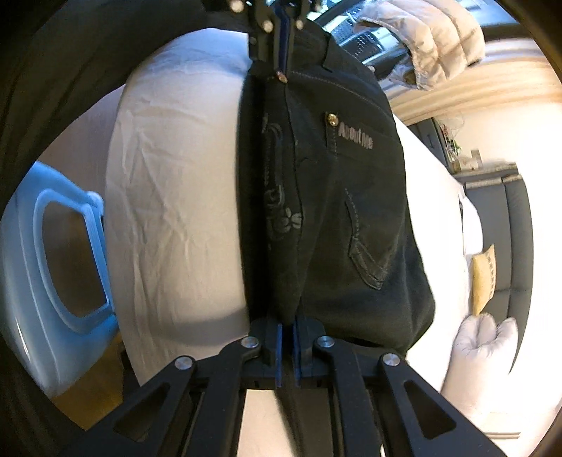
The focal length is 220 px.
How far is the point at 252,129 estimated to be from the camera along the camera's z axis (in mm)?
132

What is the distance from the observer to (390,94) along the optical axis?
130.8 cm

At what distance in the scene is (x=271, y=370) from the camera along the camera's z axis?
0.073 metres

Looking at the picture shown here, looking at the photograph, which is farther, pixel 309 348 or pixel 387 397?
pixel 309 348

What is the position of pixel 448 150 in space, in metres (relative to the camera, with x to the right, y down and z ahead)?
(1.417, -0.776, 1.337)

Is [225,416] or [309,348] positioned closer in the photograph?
[225,416]

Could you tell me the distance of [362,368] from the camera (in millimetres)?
70

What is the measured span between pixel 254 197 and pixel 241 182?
0.040ft

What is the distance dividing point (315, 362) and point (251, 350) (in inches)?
1.01

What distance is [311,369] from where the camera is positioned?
0.072m

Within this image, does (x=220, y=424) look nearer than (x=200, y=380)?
Yes

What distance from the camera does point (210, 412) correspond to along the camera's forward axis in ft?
0.151

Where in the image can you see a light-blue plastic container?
(66,253)

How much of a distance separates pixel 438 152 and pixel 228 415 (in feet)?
6.915

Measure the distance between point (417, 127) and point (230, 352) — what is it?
222.3 cm

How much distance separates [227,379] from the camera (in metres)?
0.061

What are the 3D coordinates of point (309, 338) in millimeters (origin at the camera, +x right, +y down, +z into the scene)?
(12, 41, 88)

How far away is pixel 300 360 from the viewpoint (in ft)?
0.251
